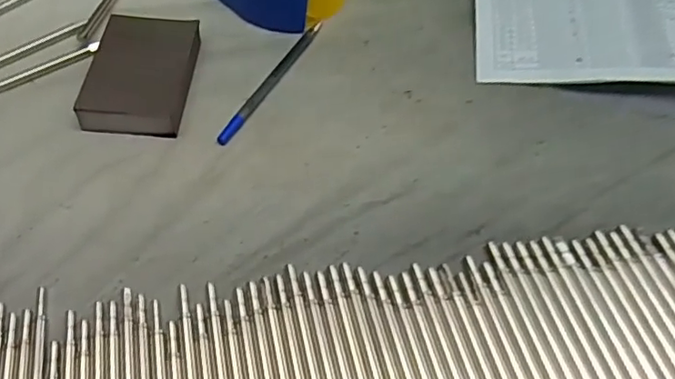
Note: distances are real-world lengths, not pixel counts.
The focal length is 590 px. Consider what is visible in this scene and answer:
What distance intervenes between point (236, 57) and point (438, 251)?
0.689ft

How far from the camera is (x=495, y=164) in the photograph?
401 millimetres

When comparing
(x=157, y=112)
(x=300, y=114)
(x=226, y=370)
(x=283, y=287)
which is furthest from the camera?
(x=300, y=114)

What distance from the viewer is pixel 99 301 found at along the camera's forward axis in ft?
1.033

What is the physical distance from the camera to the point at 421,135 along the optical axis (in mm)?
410

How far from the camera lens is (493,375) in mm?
318

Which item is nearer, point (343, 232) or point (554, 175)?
point (343, 232)

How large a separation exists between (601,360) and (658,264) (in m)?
0.074

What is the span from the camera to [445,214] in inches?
14.81

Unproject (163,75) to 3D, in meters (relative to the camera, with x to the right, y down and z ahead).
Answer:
(-0.118, -0.077, 0.385)

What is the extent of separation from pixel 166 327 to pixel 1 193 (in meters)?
0.149

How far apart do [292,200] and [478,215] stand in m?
0.113

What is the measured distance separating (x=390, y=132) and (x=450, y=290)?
0.391 ft

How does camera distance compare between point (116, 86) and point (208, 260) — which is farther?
point (116, 86)

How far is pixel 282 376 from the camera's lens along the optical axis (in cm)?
30.3

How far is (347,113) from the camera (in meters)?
0.420

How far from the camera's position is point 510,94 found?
444mm

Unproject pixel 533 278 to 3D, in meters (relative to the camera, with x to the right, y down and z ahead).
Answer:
(0.106, 0.050, 0.354)

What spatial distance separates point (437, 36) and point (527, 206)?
0.163 metres

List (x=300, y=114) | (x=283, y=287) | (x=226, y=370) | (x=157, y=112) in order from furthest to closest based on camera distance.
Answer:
(x=300, y=114)
(x=157, y=112)
(x=283, y=287)
(x=226, y=370)

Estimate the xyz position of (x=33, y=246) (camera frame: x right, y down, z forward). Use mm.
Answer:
(-184, 35, 330)

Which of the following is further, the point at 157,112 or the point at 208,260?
the point at 157,112

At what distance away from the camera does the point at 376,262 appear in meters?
0.352
